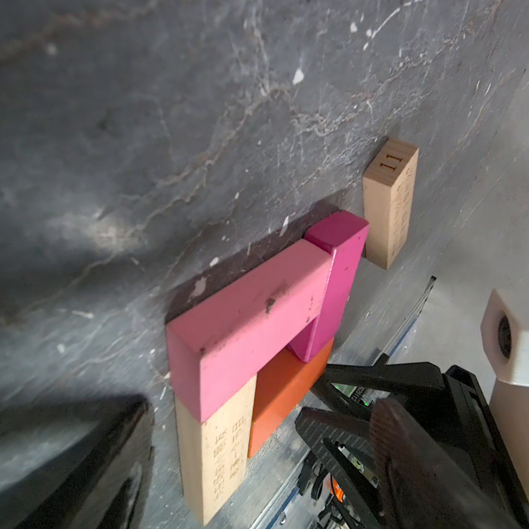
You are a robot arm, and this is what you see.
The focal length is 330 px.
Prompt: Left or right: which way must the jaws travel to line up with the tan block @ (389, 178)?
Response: Right, I think.

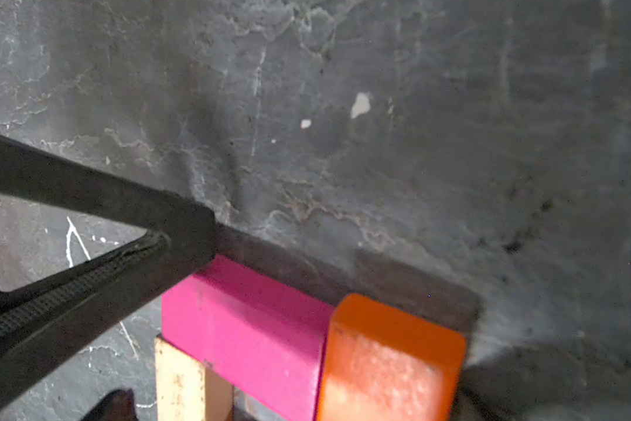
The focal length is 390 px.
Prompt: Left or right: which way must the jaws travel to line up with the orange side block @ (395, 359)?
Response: Right, I think.

